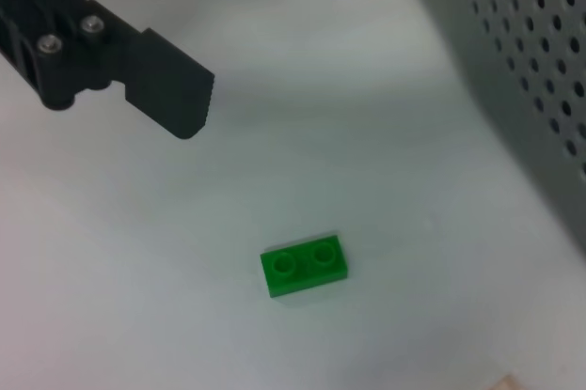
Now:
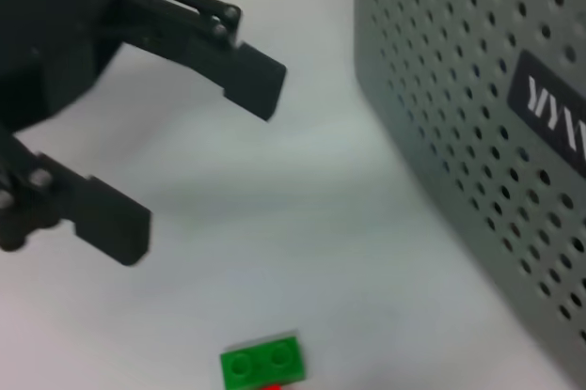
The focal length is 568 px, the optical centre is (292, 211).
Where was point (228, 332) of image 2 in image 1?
[269, 231]
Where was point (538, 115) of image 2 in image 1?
out of view
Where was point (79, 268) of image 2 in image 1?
[116, 161]
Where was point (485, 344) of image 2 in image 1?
[534, 252]
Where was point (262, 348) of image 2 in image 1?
[305, 247]
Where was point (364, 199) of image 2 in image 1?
[412, 102]
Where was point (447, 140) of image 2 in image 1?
[517, 33]
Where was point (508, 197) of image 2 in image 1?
[583, 95]
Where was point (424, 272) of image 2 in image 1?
[473, 178]
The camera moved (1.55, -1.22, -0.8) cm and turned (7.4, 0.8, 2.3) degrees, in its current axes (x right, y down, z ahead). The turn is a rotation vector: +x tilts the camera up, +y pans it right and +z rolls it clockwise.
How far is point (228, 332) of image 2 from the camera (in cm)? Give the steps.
Match in image 1: (269, 231)
Lens distortion: small
Without the rotation = (269, 231) rotated by (-7.4, -0.8, -2.3) degrees = (263, 306)
Disparity in x = 263 − 228 = 35 px
Pixels from centre = 263 − 292 = -29 px
Depth = (focal length × move right − pixels from centre × move ahead) ÷ disparity = (568 × 1.55 − (-29) × (-0.8)) ÷ 35 = (880.4 − 23.2) ÷ 35 = 857.2 ÷ 35 = 24.5 cm
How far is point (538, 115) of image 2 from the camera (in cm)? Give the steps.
Match in image 1: out of view, so can't triangulate
Depth by eye ≈ 16.6 cm
